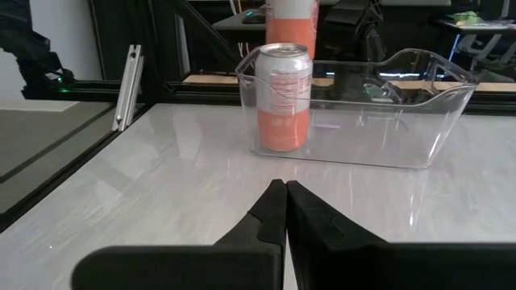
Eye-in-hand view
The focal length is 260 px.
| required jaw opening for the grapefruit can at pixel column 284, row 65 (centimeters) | 5.9 |
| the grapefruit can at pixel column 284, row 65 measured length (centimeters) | 12.2 |
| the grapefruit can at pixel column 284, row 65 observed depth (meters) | 0.269 |
